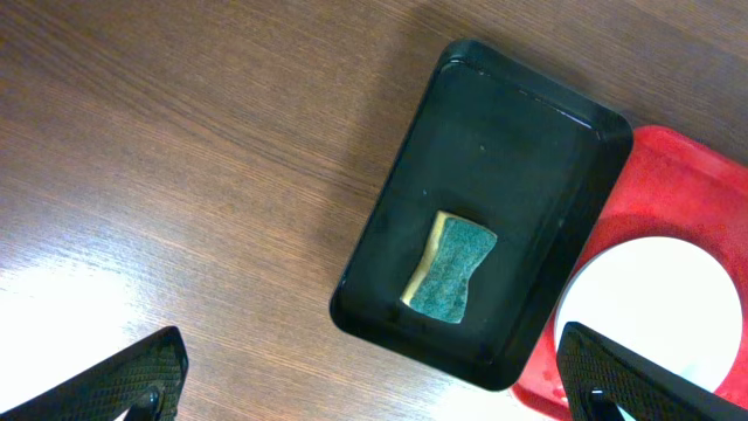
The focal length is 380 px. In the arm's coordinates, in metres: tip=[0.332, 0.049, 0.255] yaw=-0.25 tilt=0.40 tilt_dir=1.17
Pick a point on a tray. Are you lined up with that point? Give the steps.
Tray: pixel (516, 150)
Going straight down, the gripper lands at: (355, 228)
Gap right in the image ≈ 0.152 m
Gap up in the image ≈ 0.075 m
Image right, in the arm's axes = (cos(yaw), sin(yaw)) = (cos(-0.25), sin(-0.25)) = (0.969, -0.247)
Image up, in the arm's axes = (-sin(yaw), cos(yaw)) = (0.247, 0.969)
Move = gap right * image right + gap up * image up = 0.152 * (0.969, -0.247) + 0.075 * (0.247, 0.969) = (0.166, 0.035) m
New position = tip + move = (0.332, 0.049) + (0.166, 0.035) = (0.498, 0.084) m
Length of the move = sqrt(0.166^2 + 0.035^2) = 0.170 m
Lined up (within 0.02 m)? 0.170 >= 0.02, so no
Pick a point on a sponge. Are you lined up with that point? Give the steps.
Sponge: pixel (461, 243)
Going straight down, the gripper lands at: (355, 228)
Gap right in the image ≈ 0.093 m
Gap up in the image ≈ -0.010 m
Image right, in the arm's axes = (cos(yaw), sin(yaw)) = (cos(-0.25), sin(-0.25)) = (0.969, -0.247)
Image up, in the arm's axes = (-sin(yaw), cos(yaw)) = (0.247, 0.969)
Move = gap right * image right + gap up * image up = 0.093 * (0.969, -0.247) + (-0.010) * (0.247, 0.969) = (0.088, -0.033) m
New position = tip + move = (0.332, 0.049) + (0.088, -0.033) = (0.420, 0.016) m
Length of the move = sqrt(0.088^2 + (-0.033)^2) = 0.094 m
Lined up (within 0.02 m)? 0.094 >= 0.02, so no
